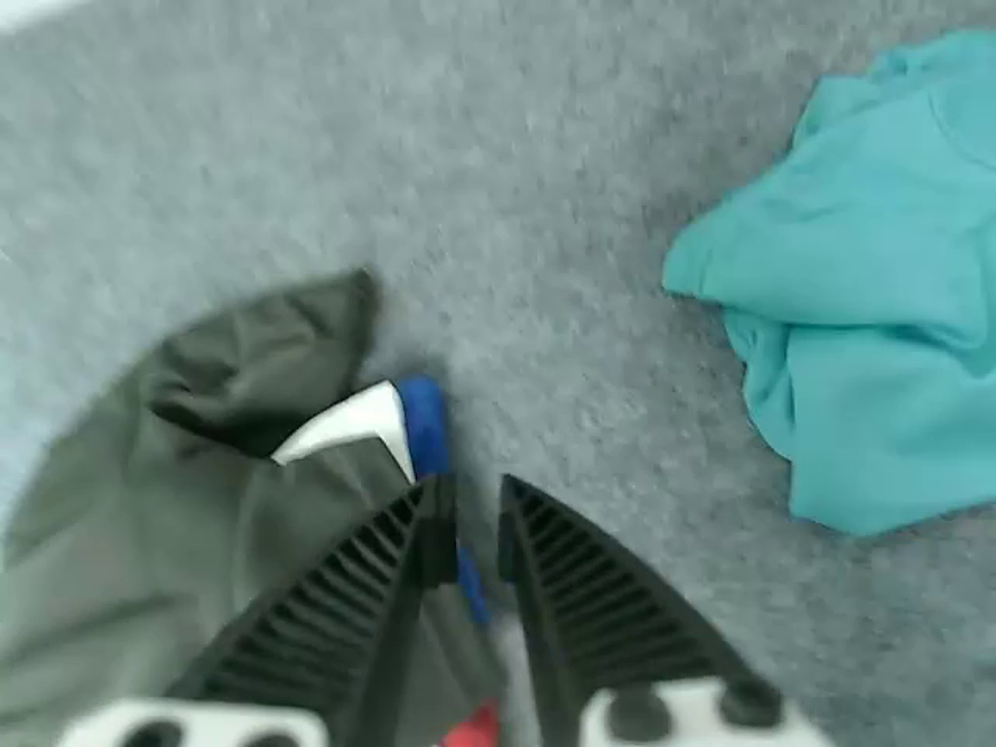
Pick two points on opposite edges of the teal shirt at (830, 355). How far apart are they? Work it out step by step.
Actual size ≈ 18.0 cm
Edge pixels: (830, 78), (830, 525)
Apparent size = 525 - 78 = 447 px
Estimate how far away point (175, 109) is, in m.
0.355
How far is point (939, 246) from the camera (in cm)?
24.6
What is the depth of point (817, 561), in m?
0.278
